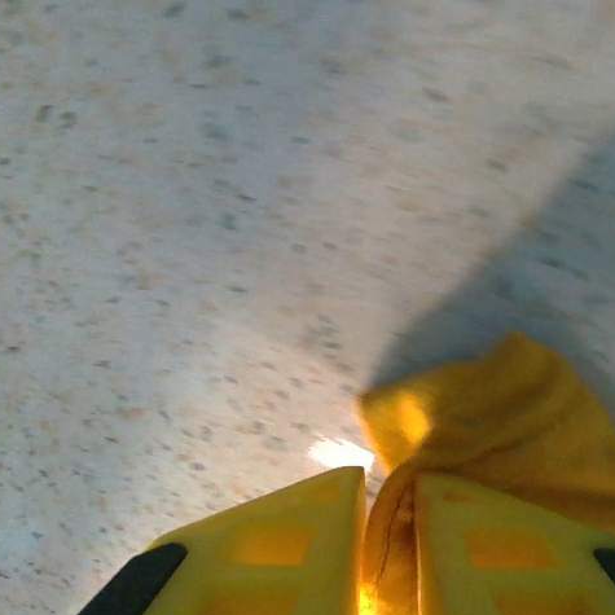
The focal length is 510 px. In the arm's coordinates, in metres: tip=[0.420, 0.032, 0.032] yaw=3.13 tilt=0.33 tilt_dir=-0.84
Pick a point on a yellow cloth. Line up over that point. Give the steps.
Yellow cloth: pixel (508, 420)
Where the gripper would land: (395, 476)
Gap right in the image ~ 0.021 m
Gap up in the image ~ 0.011 m
Image right, in the arm's axes = (cos(yaw), sin(yaw)) = (cos(3.13), sin(3.13)) = (-1.000, 0.012)
Image up, in the arm's axes = (-sin(yaw), cos(yaw)) = (-0.012, -1.000)
Move = gap right * image right + gap up * image up = 0.021 * (-1.000, 0.012) + 0.011 * (-0.012, -1.000) = (-0.021, -0.011) m
Target = tip + move = (0.420, 0.032) + (-0.021, -0.011) = (0.399, 0.021) m
Length of the move = sqrt((-0.021)**2 + (-0.011)**2) = 0.024 m
Lined up to begin with (within 0.02 m)? 0.024 >= 0.02, so no
